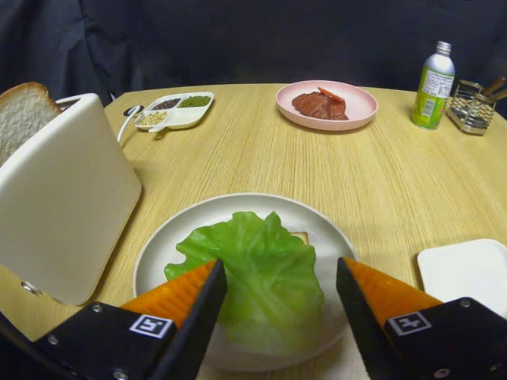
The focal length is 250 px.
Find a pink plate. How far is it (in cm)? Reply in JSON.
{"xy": [355, 111], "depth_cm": 48.7}
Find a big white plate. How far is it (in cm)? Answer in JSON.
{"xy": [154, 260], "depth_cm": 19.9}
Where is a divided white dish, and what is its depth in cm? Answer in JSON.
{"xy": [177, 111], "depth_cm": 47.4}
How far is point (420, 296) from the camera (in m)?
0.085
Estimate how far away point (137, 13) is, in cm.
59.2
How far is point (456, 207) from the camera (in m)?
0.270
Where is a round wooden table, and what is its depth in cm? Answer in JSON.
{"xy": [396, 184], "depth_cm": 31.9}
